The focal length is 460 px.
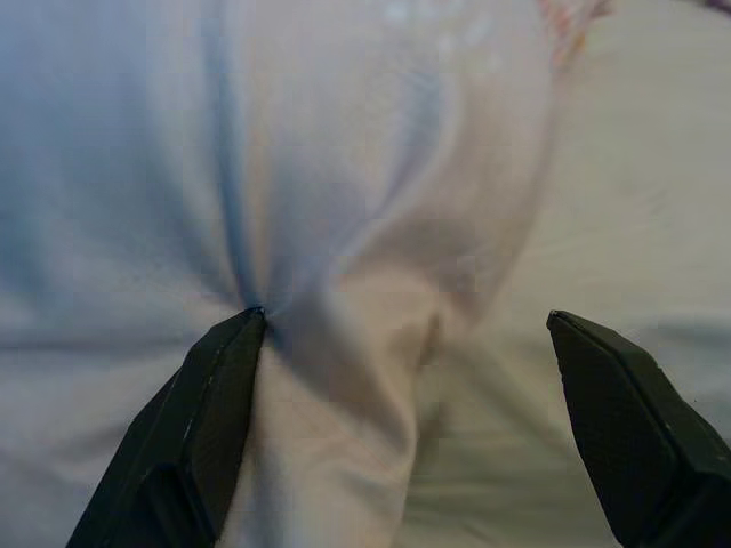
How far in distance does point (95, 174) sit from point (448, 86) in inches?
3.19

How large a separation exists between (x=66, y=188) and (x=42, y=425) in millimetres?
48

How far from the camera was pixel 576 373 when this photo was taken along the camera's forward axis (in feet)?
0.32

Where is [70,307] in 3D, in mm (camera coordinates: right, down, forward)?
(-62, 8, 97)

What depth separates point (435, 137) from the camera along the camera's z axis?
0.351 ft

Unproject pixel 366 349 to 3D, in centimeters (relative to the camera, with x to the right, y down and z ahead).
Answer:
(0.0, 1.7, 9.9)

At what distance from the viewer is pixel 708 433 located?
69mm

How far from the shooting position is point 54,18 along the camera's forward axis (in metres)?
0.09

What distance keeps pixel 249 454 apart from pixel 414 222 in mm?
60

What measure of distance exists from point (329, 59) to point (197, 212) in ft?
0.15

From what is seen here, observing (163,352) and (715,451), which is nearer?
(715,451)

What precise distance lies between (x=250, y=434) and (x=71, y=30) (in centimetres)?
8.7

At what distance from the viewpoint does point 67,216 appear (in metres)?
0.10

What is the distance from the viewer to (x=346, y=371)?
3.92 inches

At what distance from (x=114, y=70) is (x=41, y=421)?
72 millimetres

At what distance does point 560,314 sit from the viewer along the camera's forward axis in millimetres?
108

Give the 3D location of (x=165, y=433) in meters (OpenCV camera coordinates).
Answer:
(-0.030, 0.025, 0.069)

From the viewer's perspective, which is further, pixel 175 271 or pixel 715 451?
pixel 175 271

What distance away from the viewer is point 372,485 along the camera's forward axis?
98 mm

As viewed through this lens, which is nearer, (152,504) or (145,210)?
(152,504)

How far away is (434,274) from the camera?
0.12 meters
